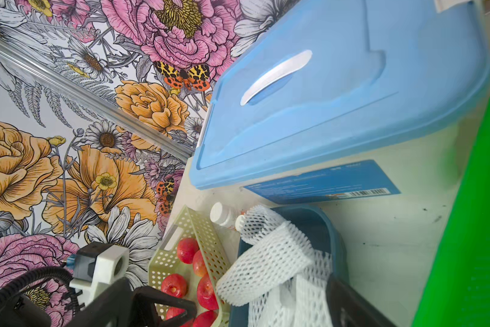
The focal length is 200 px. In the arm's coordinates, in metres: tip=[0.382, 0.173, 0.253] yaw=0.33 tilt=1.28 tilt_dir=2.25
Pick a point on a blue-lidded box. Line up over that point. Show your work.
Blue-lidded box: at (352, 75)
Going straight down, the gripper lands at: (307, 302)
Gap right in the image ≈ 0.080 m
Gap up in the image ≈ 0.146 m
Image right, in the arm's axes = (cos(yaw), sin(yaw)) = (cos(0.33), sin(0.33)) = (0.946, 0.324)
Image up, in the arm's axes = (-sin(yaw), cos(yaw)) = (-0.324, 0.946)
Move = gap right × image right + gap up × image up = 0.080 × (0.946, 0.324) + 0.146 × (-0.324, 0.946) = (0.028, 0.164) m
Target = tip + move = (0.382, 0.173) + (0.028, 0.164) = (0.410, 0.337) m
Length of the move = √(0.028² + 0.164²) = 0.166 m
Lined up before the move (within 0.02 m)? 0.166 ≥ 0.02, so no
